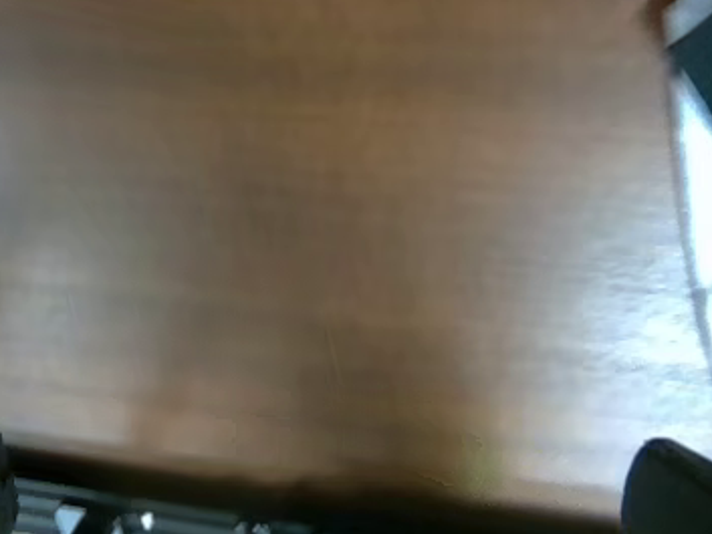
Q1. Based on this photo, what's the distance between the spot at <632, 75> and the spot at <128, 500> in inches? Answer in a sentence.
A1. The distance separating the spot at <632, 75> and the spot at <128, 500> is roughly 15.4 inches.

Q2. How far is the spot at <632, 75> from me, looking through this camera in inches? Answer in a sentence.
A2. The camera depth at the spot at <632, 75> is 10.5 inches.

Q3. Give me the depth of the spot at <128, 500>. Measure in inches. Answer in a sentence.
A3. The spot at <128, 500> has a depth from the camera of 17.2 inches.

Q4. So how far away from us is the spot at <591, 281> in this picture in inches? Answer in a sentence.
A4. The spot at <591, 281> appears at a camera distance of 12.5 inches.

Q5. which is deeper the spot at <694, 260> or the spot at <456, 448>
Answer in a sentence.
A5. Between the spot at <694, 260> and the spot at <456, 448>, the more distant from the lens is the spot at <456, 448>.

